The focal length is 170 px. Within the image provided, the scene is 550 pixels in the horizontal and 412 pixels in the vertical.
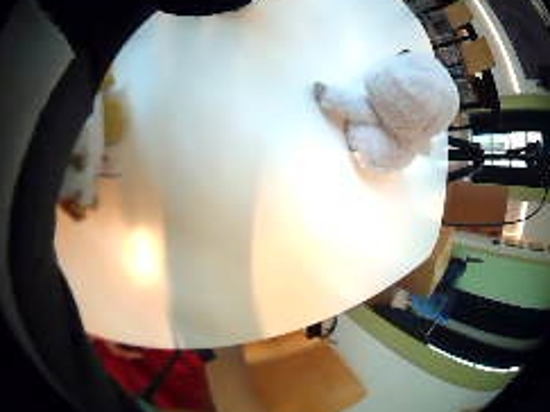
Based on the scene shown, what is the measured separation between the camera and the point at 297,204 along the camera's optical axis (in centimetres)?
15.3

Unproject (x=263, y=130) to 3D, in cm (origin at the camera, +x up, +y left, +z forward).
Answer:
(6.2, 0.9, 13.0)

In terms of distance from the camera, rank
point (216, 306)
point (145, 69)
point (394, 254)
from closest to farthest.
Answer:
point (145, 69)
point (216, 306)
point (394, 254)

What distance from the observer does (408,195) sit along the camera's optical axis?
0.221m

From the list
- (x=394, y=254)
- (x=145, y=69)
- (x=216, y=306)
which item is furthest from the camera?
(x=394, y=254)

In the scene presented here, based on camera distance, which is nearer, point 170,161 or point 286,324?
point 170,161

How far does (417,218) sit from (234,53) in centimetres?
35.1

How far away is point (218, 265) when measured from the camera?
0.135 meters

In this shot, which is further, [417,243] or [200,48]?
[417,243]

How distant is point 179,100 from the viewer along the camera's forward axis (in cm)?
10.2

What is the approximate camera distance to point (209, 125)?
11.5cm

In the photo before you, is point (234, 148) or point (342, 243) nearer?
point (234, 148)

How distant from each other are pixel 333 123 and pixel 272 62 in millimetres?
83

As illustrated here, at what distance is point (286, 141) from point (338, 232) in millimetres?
108

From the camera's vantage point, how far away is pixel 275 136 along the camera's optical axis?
13.5 cm

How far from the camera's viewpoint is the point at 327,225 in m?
0.169

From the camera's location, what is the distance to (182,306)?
129 millimetres

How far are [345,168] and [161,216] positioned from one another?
172 mm

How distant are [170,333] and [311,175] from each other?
21.0 cm

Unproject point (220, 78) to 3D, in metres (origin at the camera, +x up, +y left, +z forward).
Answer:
(0.101, 0.043, 0.109)

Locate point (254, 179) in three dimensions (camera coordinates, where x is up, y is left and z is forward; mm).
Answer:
(21, 16, 135)

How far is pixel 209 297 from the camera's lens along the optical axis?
0.449 feet

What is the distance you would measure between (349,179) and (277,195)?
0.084 m
